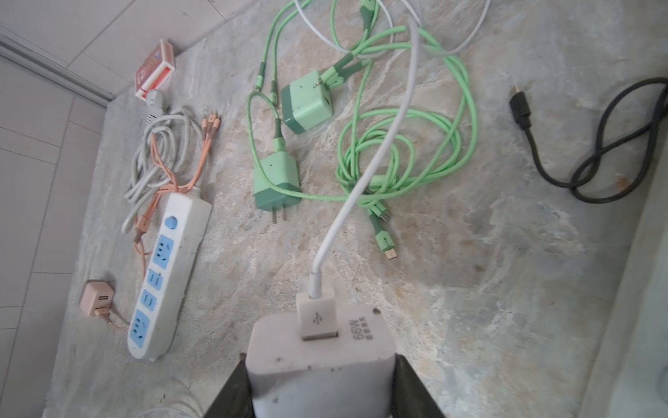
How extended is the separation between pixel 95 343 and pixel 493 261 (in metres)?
0.567

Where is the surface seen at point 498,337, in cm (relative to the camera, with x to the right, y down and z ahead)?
(10.4, 7.7, 15.7)

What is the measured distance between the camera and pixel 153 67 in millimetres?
443

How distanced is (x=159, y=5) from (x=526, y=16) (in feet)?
1.645

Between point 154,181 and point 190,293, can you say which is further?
point 154,181

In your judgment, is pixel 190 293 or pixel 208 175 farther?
pixel 208 175

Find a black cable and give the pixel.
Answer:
(600, 142)

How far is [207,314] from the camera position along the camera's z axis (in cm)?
27.9

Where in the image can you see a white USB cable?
[366,177]

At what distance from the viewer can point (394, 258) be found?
7.79 inches

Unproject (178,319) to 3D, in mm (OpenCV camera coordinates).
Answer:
(-195, 130, 300)

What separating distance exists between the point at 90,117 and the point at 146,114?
0.259 m

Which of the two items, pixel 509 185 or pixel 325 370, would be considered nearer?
pixel 325 370

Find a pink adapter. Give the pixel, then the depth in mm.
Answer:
[97, 298], 363 mm

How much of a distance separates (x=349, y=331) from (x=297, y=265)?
159mm

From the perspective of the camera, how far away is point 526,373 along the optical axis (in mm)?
147

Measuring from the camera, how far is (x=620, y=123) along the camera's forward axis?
0.518 feet

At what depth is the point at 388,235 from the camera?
197 mm

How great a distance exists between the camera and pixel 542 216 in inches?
6.41

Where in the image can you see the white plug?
(321, 389)

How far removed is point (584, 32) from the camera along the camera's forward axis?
17.8 cm
